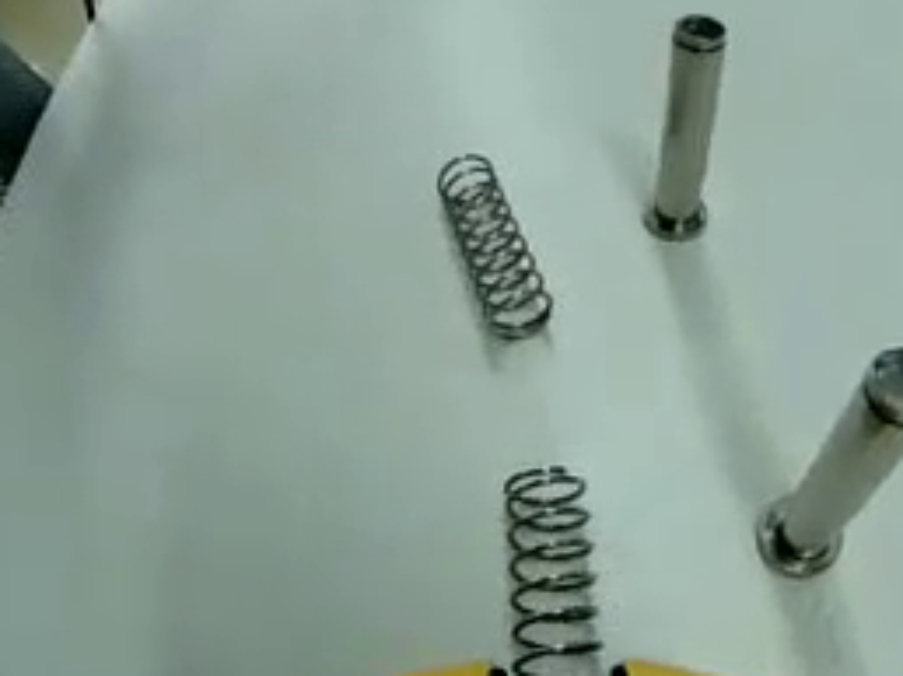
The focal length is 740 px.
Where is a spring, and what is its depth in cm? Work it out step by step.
Location: (551, 590)
Opposite edges: (507, 614), (595, 609)
Apparent size = √((595 − 507)² + (614 − 609)²) = 88 px
Real size ≈ 1.6 cm
Depth = focal length × real size ÷ apparent size = 740 × 1.6 ÷ 88 = 13.5 cm
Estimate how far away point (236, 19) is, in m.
0.273
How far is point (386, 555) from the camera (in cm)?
13.6
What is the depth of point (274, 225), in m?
0.192
